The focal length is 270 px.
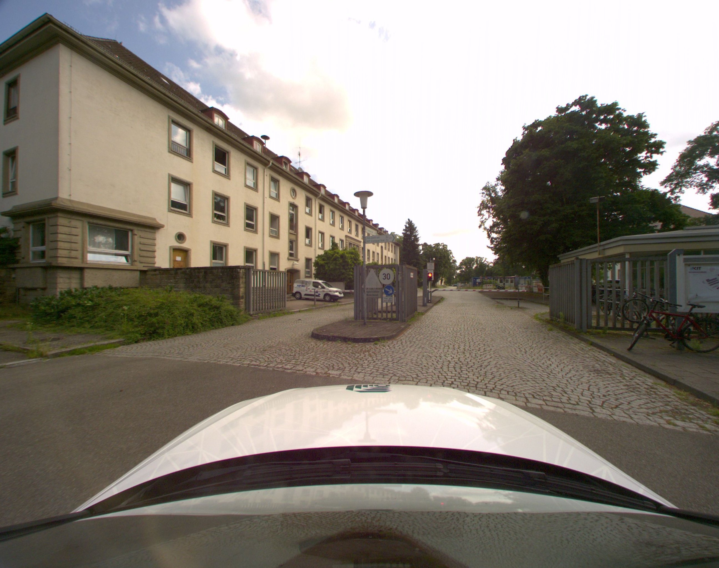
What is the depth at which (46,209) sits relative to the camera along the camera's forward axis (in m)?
11.5

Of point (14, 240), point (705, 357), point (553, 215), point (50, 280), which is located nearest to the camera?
point (705, 357)

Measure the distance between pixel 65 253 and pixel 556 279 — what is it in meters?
20.4

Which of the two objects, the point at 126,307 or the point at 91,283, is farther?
the point at 91,283

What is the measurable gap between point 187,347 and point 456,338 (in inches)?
278

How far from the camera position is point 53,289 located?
458 inches

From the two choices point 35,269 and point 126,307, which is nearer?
point 126,307

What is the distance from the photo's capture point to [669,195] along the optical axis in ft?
69.1

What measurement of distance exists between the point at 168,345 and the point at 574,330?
1193cm

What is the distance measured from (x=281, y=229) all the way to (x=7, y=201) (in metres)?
15.9

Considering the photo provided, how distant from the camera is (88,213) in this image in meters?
12.2

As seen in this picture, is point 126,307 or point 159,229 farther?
point 159,229

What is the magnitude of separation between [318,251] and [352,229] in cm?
1154

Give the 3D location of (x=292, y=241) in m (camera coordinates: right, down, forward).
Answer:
(-7.89, -4.41, 29.59)

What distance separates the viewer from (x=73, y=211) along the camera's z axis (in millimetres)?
11815

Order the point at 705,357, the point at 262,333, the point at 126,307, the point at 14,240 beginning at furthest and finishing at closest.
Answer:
the point at 14,240 → the point at 126,307 → the point at 262,333 → the point at 705,357

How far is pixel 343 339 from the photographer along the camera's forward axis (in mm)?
6982

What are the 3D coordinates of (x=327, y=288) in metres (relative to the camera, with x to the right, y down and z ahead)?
(-3.11, 0.52, 22.40)

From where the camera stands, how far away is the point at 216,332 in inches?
362

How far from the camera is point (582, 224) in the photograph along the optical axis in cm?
2356

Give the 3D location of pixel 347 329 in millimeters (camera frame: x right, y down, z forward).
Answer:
(-498, 1370, 7895)

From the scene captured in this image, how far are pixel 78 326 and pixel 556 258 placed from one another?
35394 mm

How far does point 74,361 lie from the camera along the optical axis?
5.77m
